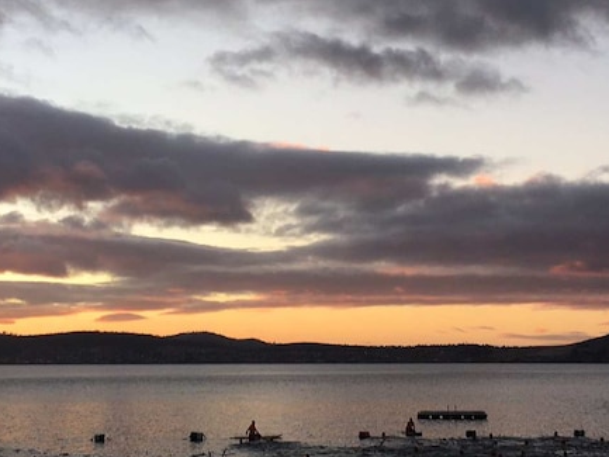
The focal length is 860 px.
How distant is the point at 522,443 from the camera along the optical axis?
71744mm

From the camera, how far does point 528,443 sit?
68954 mm

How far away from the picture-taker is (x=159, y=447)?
240 feet

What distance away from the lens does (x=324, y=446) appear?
72.2m
